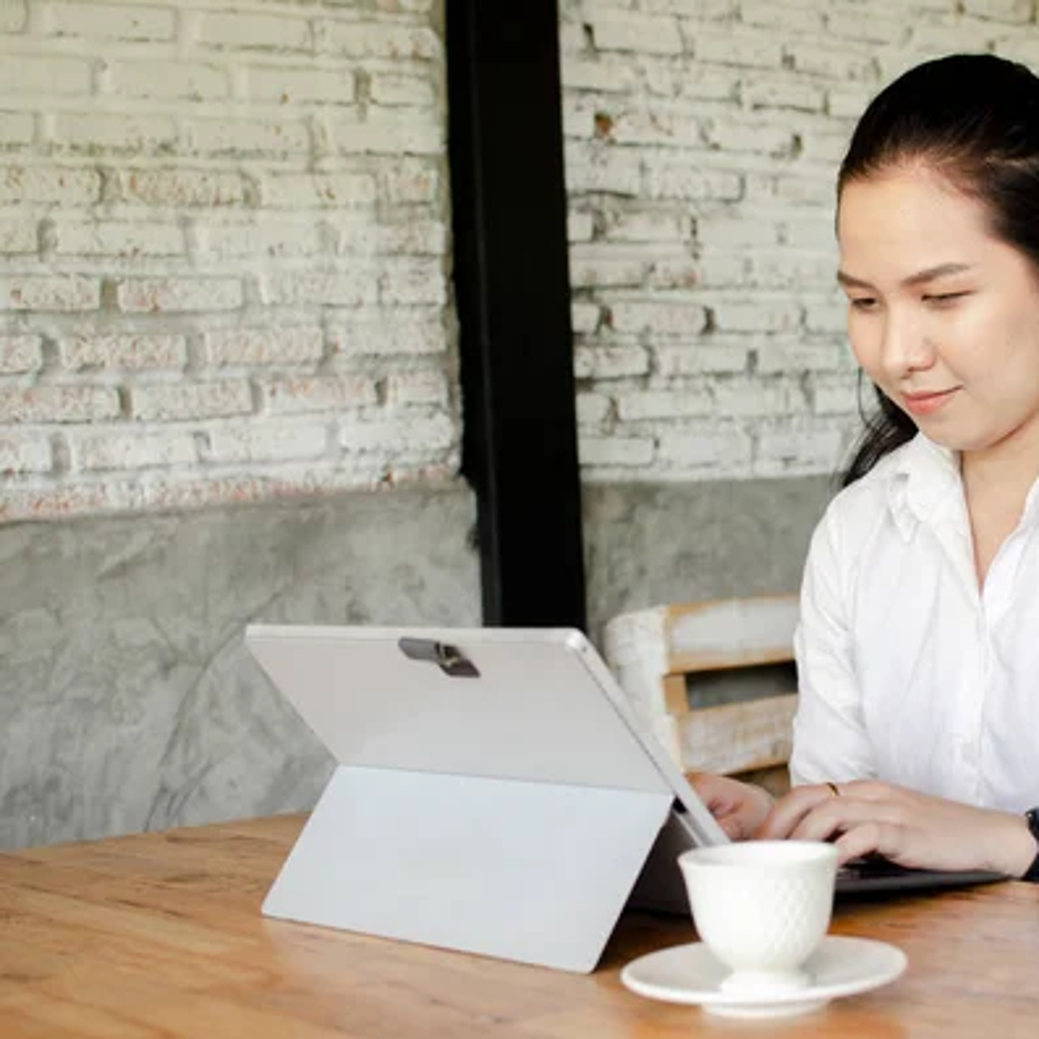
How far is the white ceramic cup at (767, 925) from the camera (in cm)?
118.9
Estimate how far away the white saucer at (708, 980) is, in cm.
123.3
